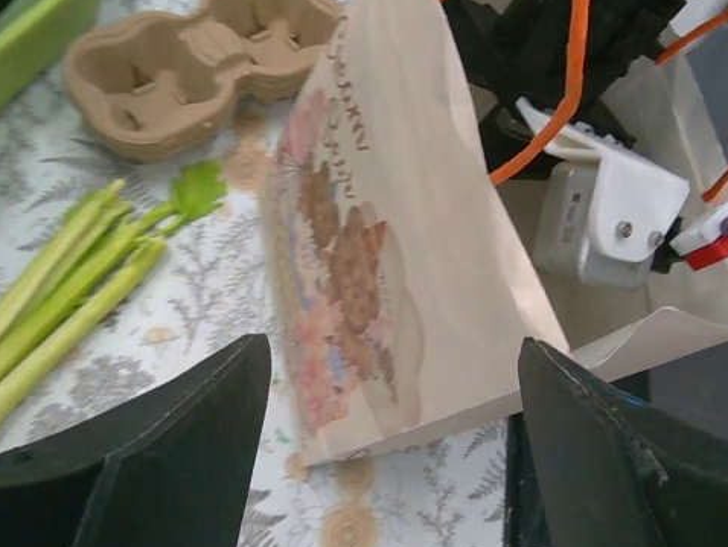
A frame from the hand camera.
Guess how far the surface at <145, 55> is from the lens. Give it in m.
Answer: 0.467
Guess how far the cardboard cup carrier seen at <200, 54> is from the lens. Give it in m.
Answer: 0.451
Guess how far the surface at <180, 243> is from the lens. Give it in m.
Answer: 0.457
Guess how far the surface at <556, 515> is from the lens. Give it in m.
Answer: 0.113
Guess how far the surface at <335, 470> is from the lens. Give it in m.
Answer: 0.419
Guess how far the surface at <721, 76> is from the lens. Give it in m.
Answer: 0.663
